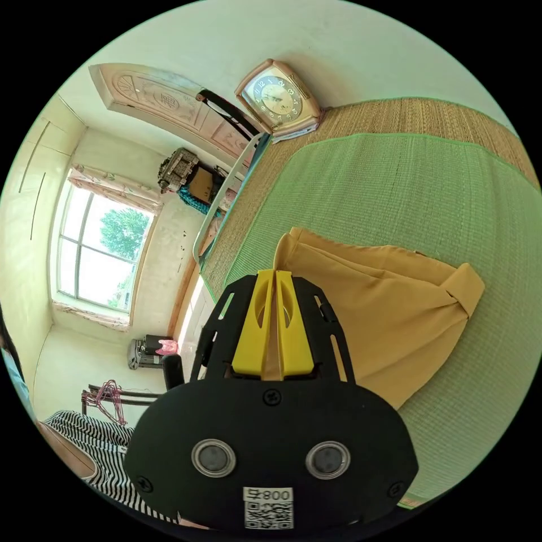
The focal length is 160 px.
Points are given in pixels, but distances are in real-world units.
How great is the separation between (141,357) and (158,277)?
1.87m

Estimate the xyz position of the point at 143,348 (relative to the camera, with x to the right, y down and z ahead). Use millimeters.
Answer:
(-2779, 1555, 2502)

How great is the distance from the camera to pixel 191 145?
1347 millimetres

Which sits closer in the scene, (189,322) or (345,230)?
(345,230)

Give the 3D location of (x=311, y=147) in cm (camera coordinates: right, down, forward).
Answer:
(14.8, -48.2, 47.4)

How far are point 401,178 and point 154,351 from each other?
4047 millimetres

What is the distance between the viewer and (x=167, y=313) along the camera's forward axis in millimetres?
2937

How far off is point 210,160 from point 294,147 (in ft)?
5.42

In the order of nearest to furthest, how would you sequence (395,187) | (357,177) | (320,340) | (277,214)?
(320,340) < (395,187) < (357,177) < (277,214)

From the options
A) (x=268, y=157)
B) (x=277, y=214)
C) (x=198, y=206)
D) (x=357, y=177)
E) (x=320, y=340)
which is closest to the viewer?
(x=320, y=340)

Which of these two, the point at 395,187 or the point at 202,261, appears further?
the point at 202,261

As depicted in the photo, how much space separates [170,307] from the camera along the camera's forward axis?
2.94m

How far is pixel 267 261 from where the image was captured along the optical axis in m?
0.47

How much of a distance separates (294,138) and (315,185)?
0.42m

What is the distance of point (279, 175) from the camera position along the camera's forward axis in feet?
1.89

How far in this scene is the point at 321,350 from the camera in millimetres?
65

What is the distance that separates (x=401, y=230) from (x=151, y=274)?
340.9cm

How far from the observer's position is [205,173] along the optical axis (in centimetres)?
185.1

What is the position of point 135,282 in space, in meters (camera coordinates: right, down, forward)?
(-2.616, 0.136, 2.341)

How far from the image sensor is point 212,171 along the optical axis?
1.94m

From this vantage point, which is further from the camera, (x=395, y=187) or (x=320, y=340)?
(x=395, y=187)

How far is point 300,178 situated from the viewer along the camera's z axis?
47.6cm

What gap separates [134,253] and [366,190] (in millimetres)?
3388
